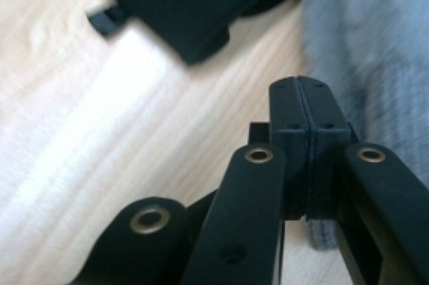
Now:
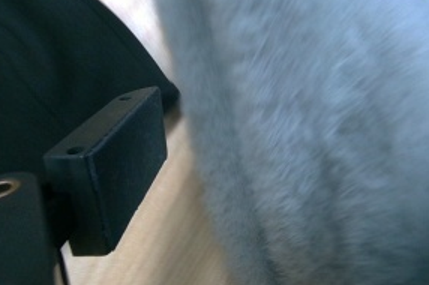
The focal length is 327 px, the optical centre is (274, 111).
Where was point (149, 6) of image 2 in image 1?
out of view
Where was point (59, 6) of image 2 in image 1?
out of view
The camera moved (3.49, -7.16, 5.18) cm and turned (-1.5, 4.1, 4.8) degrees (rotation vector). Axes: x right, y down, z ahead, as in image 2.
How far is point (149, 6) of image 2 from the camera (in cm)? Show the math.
Same point in image 1: out of view, so can't triangulate
Depth by eye ≈ 14.3 cm
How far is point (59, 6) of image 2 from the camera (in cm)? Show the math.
Same point in image 1: out of view, so can't triangulate
Depth by eye ≈ 11.8 cm
